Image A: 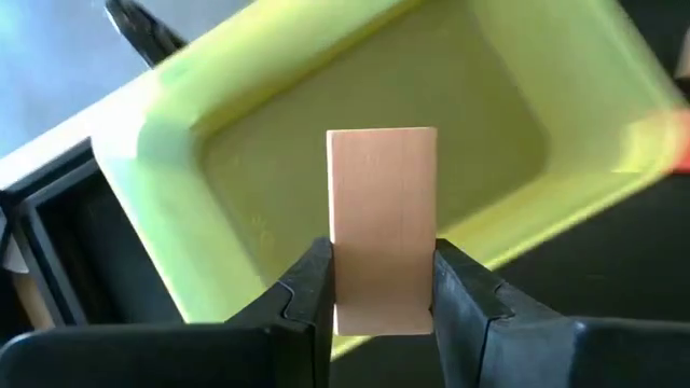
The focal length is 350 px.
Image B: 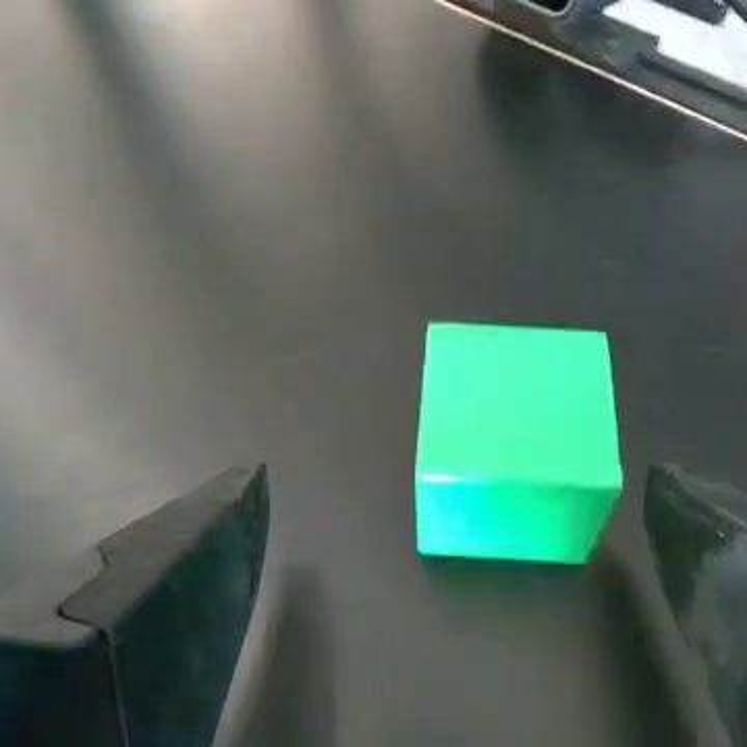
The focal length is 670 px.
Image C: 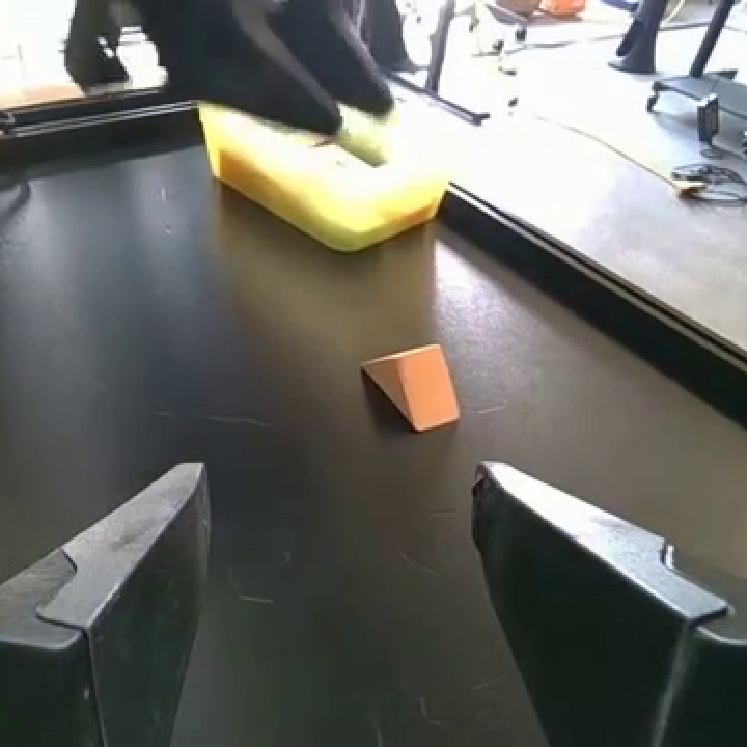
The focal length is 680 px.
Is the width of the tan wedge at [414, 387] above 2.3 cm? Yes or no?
Yes.
